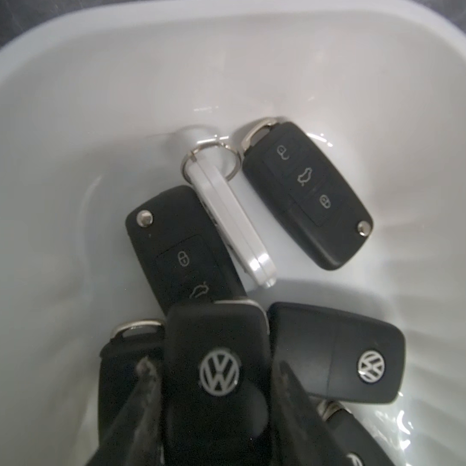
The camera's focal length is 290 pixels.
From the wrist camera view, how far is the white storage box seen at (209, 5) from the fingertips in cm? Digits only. 10.4
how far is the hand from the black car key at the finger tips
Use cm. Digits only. 1.3
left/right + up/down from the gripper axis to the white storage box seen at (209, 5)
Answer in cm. left by 0.2 / up by 10.0
